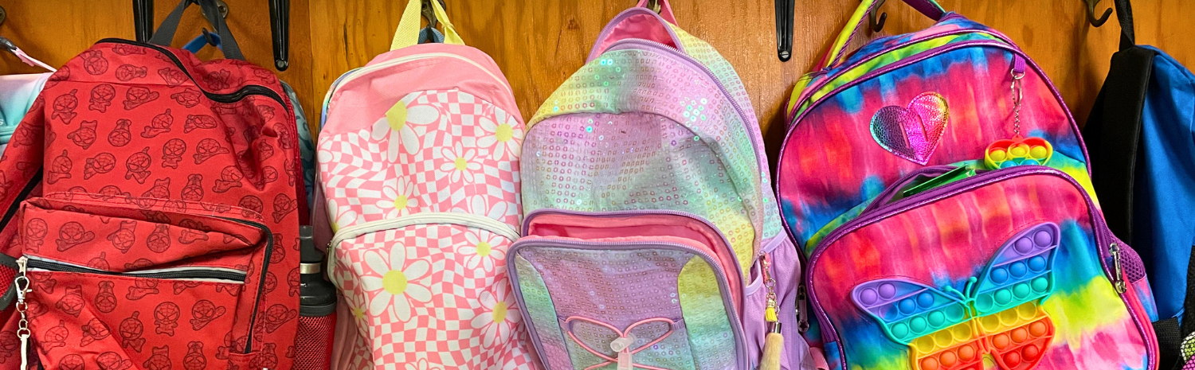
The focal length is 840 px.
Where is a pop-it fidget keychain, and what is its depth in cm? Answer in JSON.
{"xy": [1017, 143], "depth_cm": 81.2}
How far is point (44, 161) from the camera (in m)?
0.789
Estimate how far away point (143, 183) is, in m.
0.781
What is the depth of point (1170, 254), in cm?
82.7
